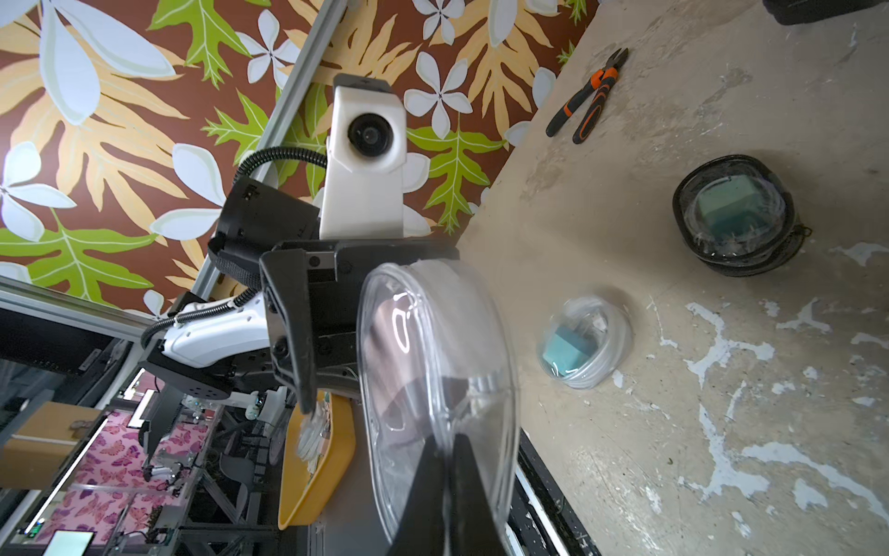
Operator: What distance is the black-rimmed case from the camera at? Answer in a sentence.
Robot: Measured from the camera, the black-rimmed case is 10.8 inches away.
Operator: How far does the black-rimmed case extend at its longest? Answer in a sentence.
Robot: The physical length of the black-rimmed case comes to roughly 4.2 inches.
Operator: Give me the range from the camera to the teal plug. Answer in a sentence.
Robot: The teal plug is at a depth of 14.1 inches.
